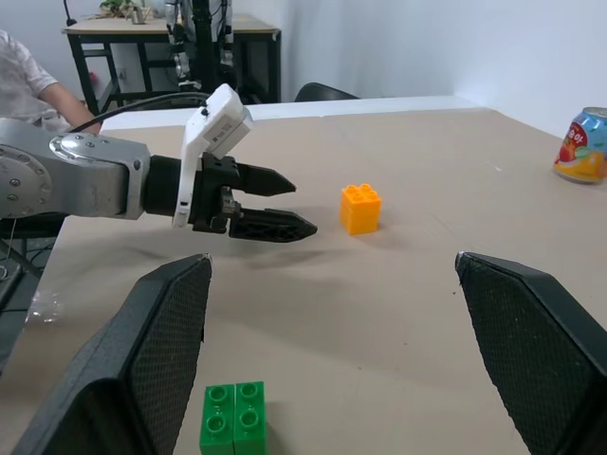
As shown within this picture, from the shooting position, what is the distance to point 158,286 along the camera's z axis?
0.242 feet

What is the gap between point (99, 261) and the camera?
329mm

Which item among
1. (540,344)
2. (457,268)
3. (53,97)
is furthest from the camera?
(53,97)

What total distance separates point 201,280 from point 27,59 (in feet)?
4.51

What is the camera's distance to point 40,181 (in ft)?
0.80

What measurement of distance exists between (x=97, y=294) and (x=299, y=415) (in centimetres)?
18.7

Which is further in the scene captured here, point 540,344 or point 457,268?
point 457,268

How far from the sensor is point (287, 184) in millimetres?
370

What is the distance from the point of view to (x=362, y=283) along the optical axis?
0.32m

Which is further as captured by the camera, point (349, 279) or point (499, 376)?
point (349, 279)

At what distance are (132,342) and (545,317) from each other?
0.07m

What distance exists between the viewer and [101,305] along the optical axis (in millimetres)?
287

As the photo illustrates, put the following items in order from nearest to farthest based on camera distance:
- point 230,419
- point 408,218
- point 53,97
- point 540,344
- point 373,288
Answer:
point 540,344 → point 230,419 → point 373,288 → point 408,218 → point 53,97

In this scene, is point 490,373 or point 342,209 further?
point 342,209

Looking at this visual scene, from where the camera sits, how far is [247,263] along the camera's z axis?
0.33 meters

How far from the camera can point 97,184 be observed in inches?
10.35

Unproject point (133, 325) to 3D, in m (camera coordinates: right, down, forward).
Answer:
(-0.028, 0.017, 0.064)

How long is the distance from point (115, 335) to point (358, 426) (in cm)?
19.1

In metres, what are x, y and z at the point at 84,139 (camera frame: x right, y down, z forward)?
(-0.154, -0.062, 0.269)

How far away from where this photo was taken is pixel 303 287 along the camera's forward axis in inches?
12.20

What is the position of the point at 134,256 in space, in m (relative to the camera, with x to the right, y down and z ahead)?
(-0.147, 0.027, 0.335)

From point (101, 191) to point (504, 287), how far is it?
0.27 meters
